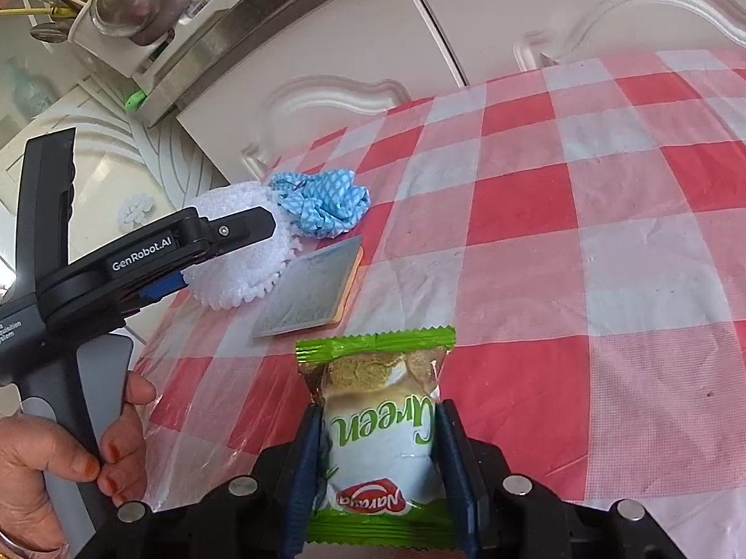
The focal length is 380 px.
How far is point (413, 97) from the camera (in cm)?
35.9
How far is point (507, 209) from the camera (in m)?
0.181
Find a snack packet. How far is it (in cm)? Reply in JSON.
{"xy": [373, 386], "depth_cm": 10.5}
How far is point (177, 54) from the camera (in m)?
0.358
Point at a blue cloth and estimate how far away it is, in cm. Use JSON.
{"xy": [325, 202], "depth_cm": 23.3}
